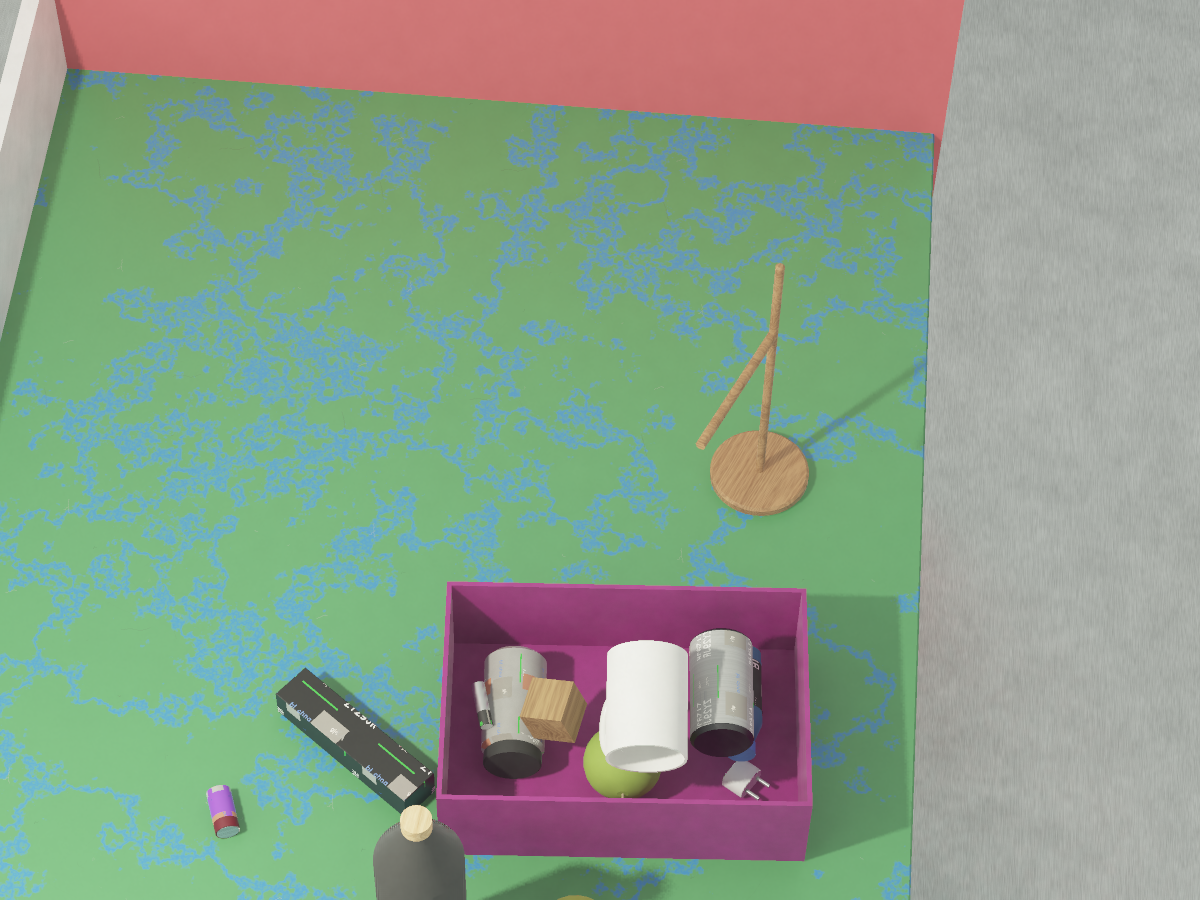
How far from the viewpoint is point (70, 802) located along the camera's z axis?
3258 millimetres

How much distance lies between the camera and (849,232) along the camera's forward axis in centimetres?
371.3

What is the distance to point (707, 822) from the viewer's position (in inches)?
124.58

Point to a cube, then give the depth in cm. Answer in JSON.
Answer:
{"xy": [553, 710], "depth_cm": 319.6}

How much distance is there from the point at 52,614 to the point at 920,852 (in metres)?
1.26

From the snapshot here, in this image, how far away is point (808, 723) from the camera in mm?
3188

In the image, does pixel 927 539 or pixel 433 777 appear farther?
pixel 927 539

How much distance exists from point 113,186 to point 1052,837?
1477 millimetres

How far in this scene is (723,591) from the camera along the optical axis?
3.28 meters

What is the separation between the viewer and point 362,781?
3275mm

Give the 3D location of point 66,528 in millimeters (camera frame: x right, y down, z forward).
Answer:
(-594, 87, 3454)

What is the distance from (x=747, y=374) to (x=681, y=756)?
407 mm

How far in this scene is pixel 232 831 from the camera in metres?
3.23

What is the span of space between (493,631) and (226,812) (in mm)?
351

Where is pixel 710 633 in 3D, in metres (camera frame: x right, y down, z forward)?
(0.116, 0.192, 3.246)

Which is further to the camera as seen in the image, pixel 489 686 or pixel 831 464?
pixel 831 464

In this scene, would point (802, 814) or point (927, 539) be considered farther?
point (927, 539)

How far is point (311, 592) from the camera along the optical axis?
341.1cm

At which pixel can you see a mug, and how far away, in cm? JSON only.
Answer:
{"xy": [645, 707], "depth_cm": 312.2}
